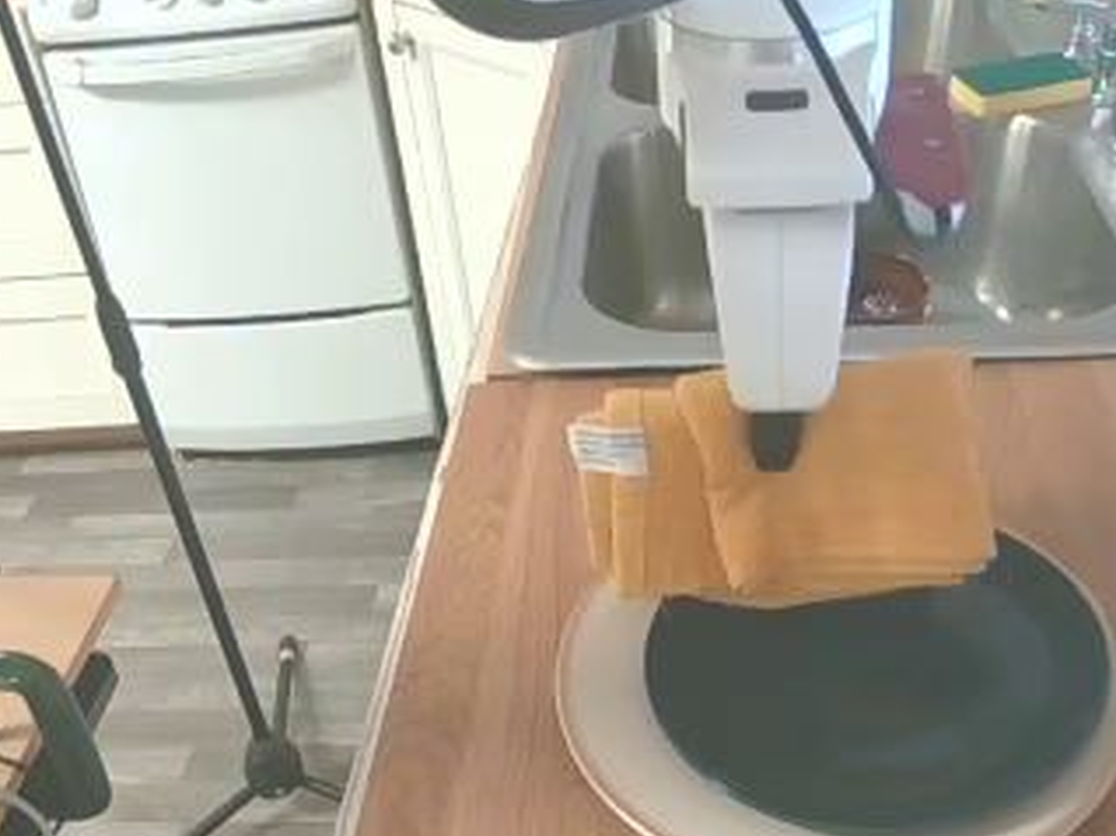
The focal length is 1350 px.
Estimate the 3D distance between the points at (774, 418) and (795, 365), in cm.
12.4
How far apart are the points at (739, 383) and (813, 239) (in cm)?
5.9
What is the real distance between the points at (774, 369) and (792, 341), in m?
0.01
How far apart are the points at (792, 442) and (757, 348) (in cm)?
14.4
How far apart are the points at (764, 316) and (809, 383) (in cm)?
3.1
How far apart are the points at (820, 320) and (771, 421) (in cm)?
13.9
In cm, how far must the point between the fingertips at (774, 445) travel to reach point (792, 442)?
1.9
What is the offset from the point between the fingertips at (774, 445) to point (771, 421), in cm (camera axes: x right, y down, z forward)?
-0.6, -1.3, -2.6
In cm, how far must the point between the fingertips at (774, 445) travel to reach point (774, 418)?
3.2
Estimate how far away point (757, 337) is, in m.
0.48
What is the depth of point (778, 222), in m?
0.47
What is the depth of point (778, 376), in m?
0.48
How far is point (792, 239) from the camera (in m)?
0.46
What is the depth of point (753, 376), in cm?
48.5
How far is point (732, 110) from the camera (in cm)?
47.3
